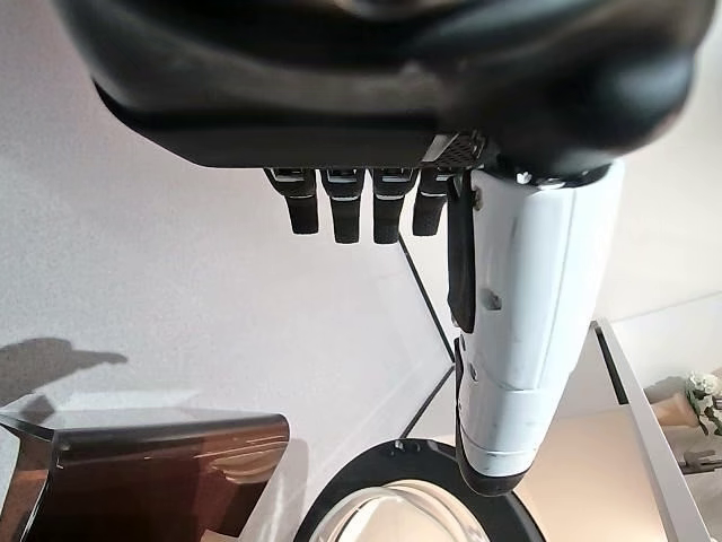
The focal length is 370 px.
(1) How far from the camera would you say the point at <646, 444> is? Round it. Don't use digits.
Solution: sixty-eight centimetres
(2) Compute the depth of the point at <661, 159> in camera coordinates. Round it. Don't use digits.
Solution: one hundred ten centimetres
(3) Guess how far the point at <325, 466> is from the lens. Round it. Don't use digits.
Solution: ninety-eight centimetres
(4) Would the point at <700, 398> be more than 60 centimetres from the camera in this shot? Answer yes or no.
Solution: yes
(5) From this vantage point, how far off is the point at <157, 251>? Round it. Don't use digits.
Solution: eighty-three centimetres
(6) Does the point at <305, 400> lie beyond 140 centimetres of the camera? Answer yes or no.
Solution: no
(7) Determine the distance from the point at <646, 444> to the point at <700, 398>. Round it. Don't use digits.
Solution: ninety-seven centimetres
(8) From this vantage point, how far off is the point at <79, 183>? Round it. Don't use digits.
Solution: seventy-five centimetres
